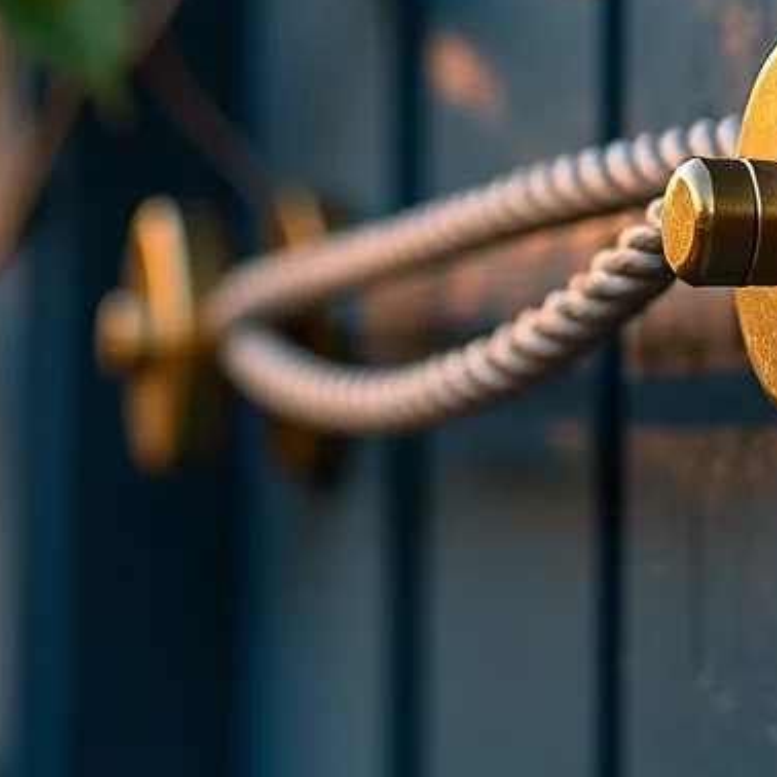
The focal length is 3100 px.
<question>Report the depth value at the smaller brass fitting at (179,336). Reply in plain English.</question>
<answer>Estimated at 637 mm.</answer>
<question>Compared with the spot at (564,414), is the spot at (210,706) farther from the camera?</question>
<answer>yes</answer>
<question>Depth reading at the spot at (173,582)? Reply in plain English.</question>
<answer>About 693 mm from the camera.</answer>
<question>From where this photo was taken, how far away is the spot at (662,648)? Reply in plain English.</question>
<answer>It's 507 mm away.</answer>
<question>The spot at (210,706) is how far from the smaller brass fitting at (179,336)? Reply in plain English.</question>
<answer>Around 102 mm.</answer>
